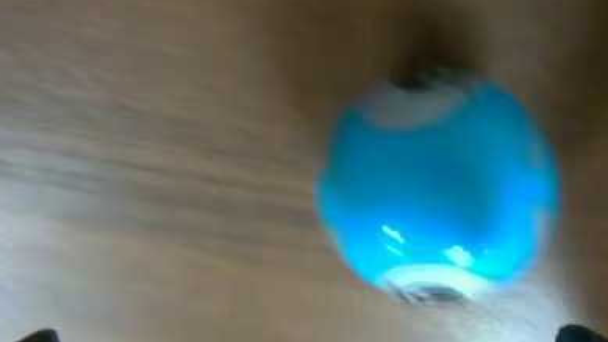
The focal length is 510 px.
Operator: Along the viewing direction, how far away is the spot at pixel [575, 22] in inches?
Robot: 6in
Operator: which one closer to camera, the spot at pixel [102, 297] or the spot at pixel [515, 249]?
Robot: The spot at pixel [515, 249]
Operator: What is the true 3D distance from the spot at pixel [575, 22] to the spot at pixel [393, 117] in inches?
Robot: 3in
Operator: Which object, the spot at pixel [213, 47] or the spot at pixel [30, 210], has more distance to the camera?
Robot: The spot at pixel [30, 210]
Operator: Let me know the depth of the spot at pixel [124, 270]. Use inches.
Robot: 7in
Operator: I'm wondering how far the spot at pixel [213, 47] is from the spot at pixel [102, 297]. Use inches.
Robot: 4in
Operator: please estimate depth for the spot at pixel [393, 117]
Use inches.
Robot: 5in
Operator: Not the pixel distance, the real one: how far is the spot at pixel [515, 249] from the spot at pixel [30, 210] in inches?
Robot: 6in
